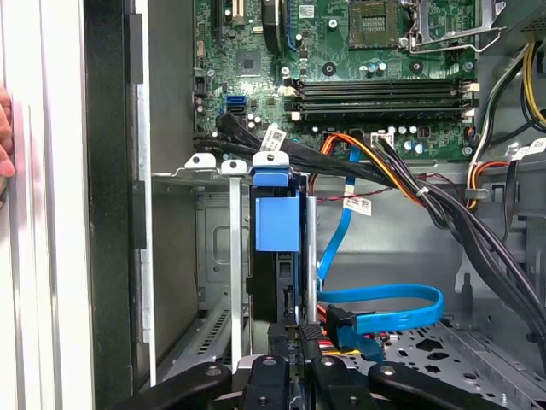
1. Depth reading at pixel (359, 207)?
25.6 centimeters or so.
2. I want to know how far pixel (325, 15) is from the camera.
Estimated at 29.7 centimeters.
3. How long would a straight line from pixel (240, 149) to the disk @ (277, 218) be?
Just about 10.1 centimeters.
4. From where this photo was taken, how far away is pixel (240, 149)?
I'd say 24.9 centimeters.
